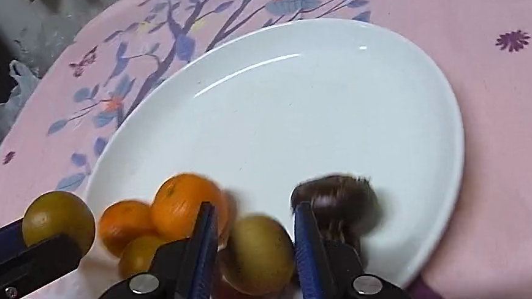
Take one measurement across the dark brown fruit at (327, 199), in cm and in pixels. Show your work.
Actual span ≈ 3.7 cm
Endpoints: (297, 186), (368, 218)
Apparent span = sqrt((368 - 297)^2 + (218 - 186)^2) = 78 px
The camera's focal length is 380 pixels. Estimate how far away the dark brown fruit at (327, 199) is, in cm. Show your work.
Depth = focal length * actual span / apparent span = 380 * 3.7 / 78 = 18.0 cm
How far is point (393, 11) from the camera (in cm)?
29.8
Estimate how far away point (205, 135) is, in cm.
29.1
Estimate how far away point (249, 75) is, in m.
0.308
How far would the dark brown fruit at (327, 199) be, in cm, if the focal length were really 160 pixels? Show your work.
Depth = focal length * actual span / apparent span = 160 * 3.7 / 78 = 7.6 cm
